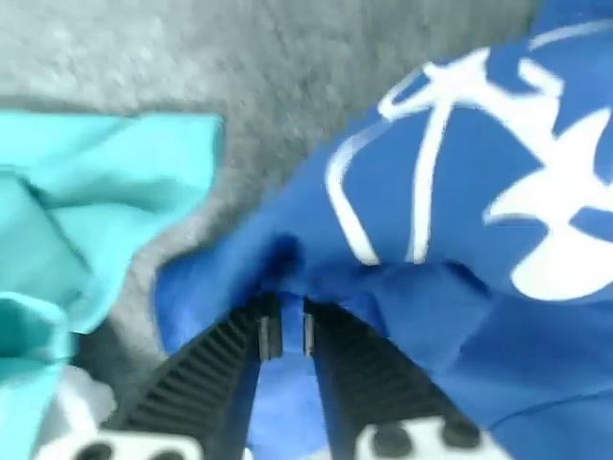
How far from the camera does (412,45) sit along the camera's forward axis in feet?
0.510

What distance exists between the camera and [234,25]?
0.509 feet

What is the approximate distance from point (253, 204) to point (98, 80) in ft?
0.242

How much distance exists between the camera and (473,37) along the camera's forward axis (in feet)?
0.506

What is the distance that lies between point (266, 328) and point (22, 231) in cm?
10.6

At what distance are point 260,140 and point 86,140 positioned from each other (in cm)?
6.5

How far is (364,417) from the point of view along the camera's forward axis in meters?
0.083

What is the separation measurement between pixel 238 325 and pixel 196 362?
1.8 cm

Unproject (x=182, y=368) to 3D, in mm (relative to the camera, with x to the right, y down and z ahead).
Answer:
(-27, 31, 97)

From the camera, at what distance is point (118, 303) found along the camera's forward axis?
19.3 centimetres

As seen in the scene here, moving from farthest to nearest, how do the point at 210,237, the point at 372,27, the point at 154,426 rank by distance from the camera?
the point at 210,237, the point at 372,27, the point at 154,426

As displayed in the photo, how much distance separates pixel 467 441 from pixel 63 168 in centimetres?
15.9

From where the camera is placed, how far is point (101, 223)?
16.2 centimetres

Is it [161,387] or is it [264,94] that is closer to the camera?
[161,387]

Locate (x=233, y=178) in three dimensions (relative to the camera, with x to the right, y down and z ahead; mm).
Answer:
(-29, -21, 174)

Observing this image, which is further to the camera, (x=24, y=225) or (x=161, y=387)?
(x=24, y=225)

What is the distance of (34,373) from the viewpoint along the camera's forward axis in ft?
0.478

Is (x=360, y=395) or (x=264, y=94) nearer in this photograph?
(x=360, y=395)

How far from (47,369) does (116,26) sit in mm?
122

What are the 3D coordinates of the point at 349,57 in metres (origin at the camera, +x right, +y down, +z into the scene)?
(0.016, -0.063, 0.158)

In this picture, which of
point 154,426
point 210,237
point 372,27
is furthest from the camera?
point 210,237

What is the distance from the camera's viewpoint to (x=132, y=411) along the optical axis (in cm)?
8.4

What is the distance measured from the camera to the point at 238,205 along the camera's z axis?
177mm
